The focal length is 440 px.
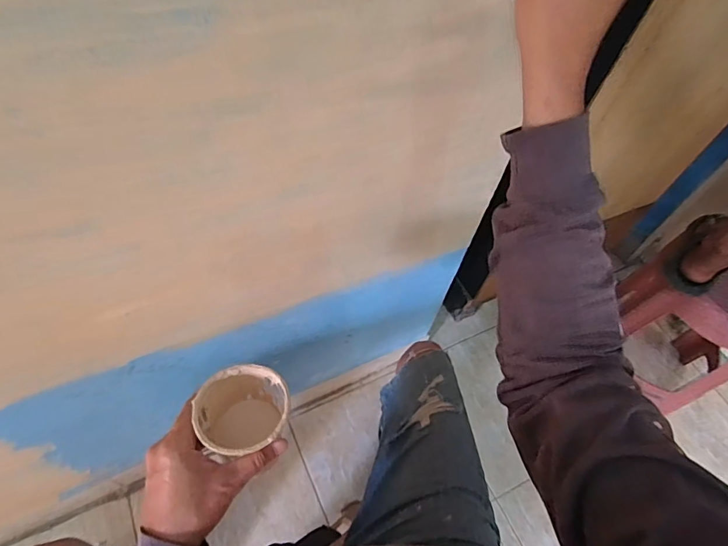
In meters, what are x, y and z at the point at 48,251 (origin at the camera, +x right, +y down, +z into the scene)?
(-0.326, -0.022, 0.457)

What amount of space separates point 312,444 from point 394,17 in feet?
3.33

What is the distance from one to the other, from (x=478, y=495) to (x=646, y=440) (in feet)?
1.21

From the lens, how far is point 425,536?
54.4 cm

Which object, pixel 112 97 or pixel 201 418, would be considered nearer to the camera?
pixel 112 97

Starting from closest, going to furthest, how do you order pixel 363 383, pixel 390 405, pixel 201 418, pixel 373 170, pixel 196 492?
pixel 196 492 → pixel 201 418 → pixel 373 170 → pixel 390 405 → pixel 363 383

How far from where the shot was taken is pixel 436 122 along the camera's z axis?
558 mm

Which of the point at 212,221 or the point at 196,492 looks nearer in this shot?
the point at 196,492

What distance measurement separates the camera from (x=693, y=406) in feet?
4.29

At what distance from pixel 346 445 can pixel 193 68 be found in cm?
99.2

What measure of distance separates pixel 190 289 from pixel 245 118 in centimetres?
28.7

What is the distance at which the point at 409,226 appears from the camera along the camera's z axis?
0.73 m

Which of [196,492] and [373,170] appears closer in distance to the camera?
[196,492]

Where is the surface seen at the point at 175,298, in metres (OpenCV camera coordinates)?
(-0.266, 0.036, 0.622)

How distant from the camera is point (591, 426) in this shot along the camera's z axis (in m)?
0.29

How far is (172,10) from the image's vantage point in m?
0.33

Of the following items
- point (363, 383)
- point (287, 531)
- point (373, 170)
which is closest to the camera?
point (373, 170)

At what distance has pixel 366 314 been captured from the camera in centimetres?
93.0

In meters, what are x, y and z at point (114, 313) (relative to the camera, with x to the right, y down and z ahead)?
(-0.328, 0.053, 0.581)

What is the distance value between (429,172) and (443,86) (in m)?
0.15

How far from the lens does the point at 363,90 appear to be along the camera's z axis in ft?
1.52

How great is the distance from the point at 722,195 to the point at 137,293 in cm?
158.8

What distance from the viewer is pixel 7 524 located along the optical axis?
94.7 cm
